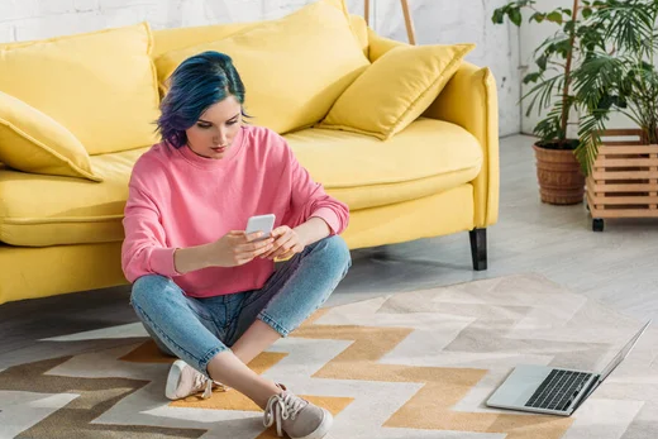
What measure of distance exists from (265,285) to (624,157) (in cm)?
171

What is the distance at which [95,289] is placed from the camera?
3.16 m

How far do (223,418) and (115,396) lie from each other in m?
0.31

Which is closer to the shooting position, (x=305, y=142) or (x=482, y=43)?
(x=305, y=142)

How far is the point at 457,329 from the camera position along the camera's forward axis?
2925mm

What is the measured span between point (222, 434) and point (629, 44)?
7.01 feet

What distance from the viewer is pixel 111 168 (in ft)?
9.85

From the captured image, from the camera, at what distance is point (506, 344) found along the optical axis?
2.81 metres

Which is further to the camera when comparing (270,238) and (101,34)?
(101,34)

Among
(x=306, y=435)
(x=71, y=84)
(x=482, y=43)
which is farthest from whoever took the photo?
(x=482, y=43)

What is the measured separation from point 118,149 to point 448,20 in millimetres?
2380

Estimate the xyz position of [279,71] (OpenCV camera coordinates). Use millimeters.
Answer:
(-159, -471, 3448)

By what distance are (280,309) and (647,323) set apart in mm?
926

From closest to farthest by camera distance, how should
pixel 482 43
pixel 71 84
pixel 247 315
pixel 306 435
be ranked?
pixel 306 435
pixel 247 315
pixel 71 84
pixel 482 43

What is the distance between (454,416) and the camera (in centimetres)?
239

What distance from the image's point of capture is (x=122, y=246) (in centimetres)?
283

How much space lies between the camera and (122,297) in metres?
3.33

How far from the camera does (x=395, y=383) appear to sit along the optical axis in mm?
2581

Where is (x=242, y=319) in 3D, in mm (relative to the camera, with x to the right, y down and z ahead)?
(-214, 247, 2674)

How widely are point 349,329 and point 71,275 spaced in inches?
29.8

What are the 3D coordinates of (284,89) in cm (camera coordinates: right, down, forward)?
(-14, -41, 343)

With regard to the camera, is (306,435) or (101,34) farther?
(101,34)

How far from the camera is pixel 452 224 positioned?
3.35m
